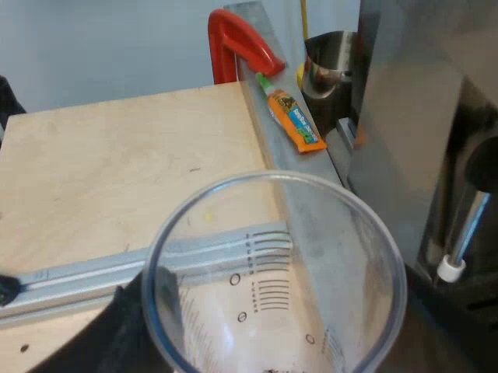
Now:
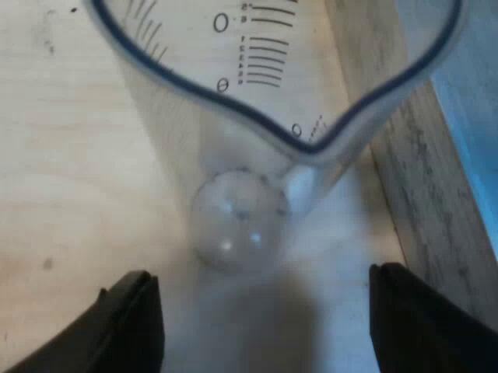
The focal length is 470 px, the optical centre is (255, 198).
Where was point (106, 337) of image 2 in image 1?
on the gripper
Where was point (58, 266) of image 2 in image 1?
out of view
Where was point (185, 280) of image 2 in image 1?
out of view
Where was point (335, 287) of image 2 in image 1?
out of view
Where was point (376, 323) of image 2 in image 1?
on the gripper
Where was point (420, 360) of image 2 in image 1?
on the gripper
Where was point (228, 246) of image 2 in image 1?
out of view
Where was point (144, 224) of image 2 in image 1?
out of view
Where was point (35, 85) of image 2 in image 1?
hidden
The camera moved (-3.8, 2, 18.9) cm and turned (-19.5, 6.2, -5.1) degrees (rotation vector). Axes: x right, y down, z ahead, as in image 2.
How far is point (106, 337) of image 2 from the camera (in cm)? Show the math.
In image 1: it moves with the camera, so can't triangulate
Estimated depth ≈ 8.3 cm
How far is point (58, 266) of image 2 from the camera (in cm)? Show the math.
In image 1: out of view, so can't triangulate
Estimated depth ≈ 15.7 cm
